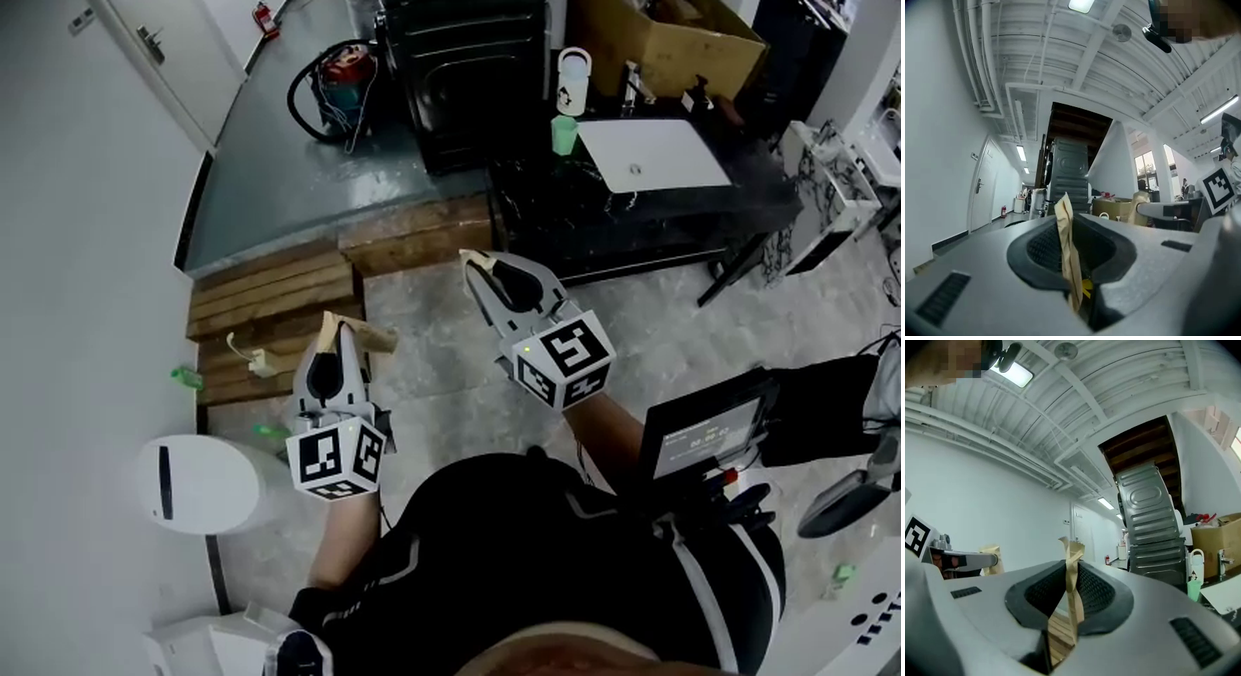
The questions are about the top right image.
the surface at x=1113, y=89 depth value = 1.4 m.
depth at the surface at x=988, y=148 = 1.8 m.
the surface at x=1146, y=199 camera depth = 0.2 m.
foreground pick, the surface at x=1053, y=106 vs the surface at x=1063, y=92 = The surface at x=1063, y=92.
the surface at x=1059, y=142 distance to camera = 1.3 m.
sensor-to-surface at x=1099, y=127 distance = 2.1 m.
